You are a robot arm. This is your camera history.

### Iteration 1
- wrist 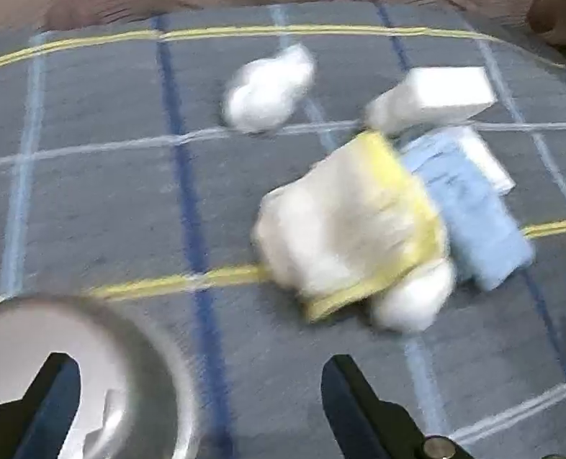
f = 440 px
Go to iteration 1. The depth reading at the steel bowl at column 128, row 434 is 14.3 cm.

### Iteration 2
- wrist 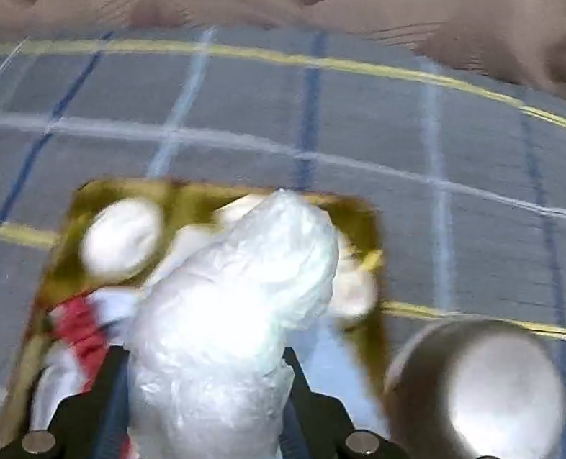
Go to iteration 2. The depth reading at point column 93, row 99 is 34.0 cm.
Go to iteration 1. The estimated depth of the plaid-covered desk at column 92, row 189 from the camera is 24.7 cm.
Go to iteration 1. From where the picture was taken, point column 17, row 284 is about 20.5 cm away.
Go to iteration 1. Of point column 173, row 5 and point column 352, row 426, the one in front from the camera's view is point column 352, row 426.
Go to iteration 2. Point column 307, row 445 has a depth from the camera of 7.7 cm.
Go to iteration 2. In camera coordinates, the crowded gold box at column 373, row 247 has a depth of 23.9 cm.
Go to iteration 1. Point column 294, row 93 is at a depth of 29.4 cm.
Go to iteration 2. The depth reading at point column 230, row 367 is 9.9 cm.
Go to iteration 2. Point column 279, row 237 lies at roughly 10.9 cm from the camera.
